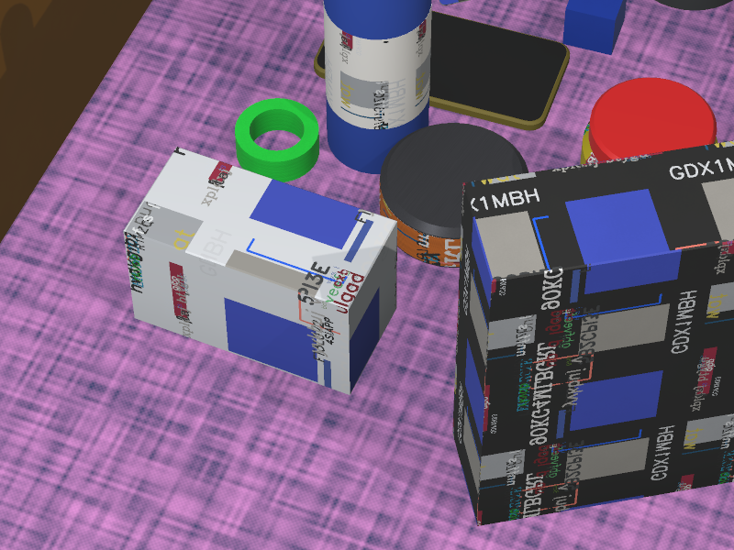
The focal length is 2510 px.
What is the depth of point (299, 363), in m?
1.363
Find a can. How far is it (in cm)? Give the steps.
Pixel: (436, 183)
Endpoints: (397, 246), (483, 127)
Size in pixels = sqrt((483 - 397)^2 + (246 - 127)^2) = 147 px
Actual size ≈ 8.6 cm
Depth = focal length * actual size / size in pixels = 2510 * 8.6 / 147 = 146.8 cm
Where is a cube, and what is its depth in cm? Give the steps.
Pixel: (594, 24)
Endpoints: (564, 22), (621, 27)
Size in pixels = sqrt((621 - 564)^2 + (27 - 22)^2) = 57 px
Actual size ≈ 3.4 cm
Depth = focal length * actual size / size in pixels = 2510 * 3.4 / 57 = 149.7 cm
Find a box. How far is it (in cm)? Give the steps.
Pixel: (262, 269)
Endpoints: (130, 220), (393, 315)
Size in pixels = sqrt((393 - 130)^2 + (315 - 220)^2) = 280 px
Actual size ≈ 15.9 cm
Depth = focal length * actual size / size in pixels = 2510 * 15.9 / 280 = 142.5 cm
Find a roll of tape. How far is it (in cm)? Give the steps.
Pixel: (272, 120)
Endpoints: (236, 140), (318, 140)
Size in pixels = 318 - 236 = 82 px
Actual size ≈ 4.8 cm
Depth = focal length * actual size / size in pixels = 2510 * 4.8 / 82 = 146.9 cm
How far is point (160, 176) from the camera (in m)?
1.359
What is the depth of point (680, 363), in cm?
123.1
